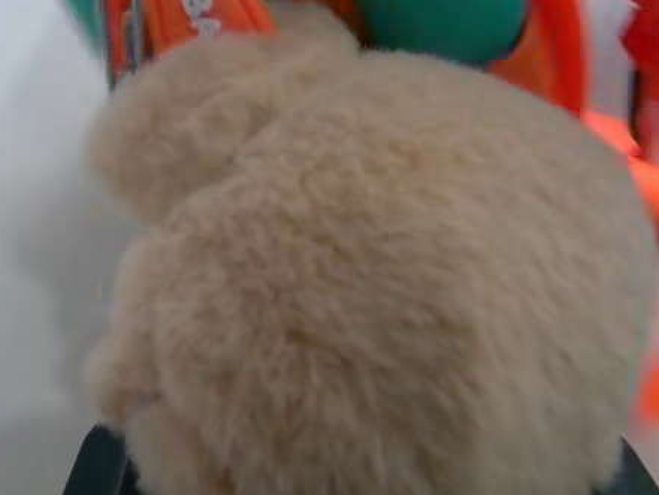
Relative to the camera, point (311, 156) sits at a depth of 6.1 cm.
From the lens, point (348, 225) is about 5.7 cm away.
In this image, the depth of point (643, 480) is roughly 6.7 cm.
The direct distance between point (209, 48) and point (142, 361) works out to 4.1 cm.
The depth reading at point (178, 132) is 6.9 cm.
